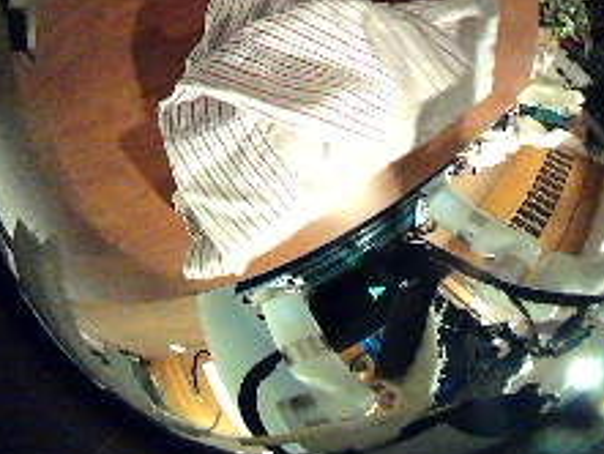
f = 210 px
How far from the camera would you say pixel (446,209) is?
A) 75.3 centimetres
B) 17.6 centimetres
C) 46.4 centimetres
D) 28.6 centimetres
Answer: C
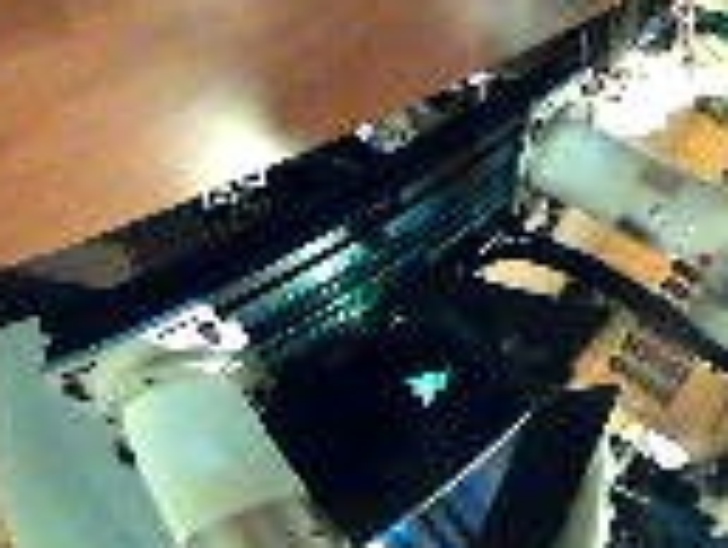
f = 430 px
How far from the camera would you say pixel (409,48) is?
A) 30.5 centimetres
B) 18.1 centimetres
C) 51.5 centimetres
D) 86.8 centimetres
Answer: B
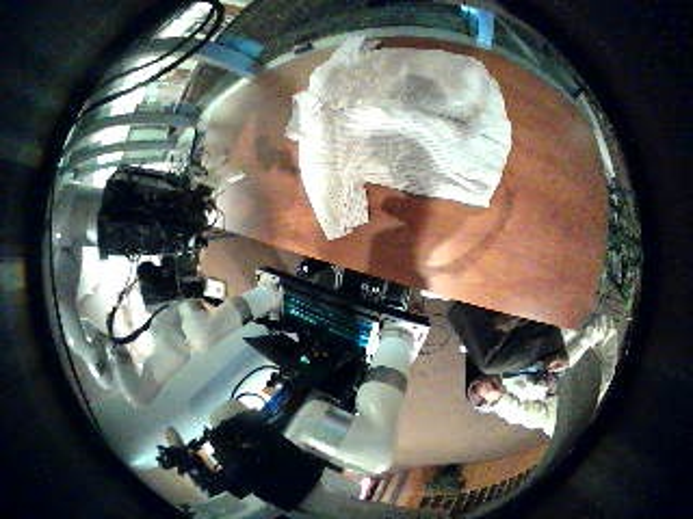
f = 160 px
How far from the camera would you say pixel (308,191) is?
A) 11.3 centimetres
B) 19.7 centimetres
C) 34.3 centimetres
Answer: C
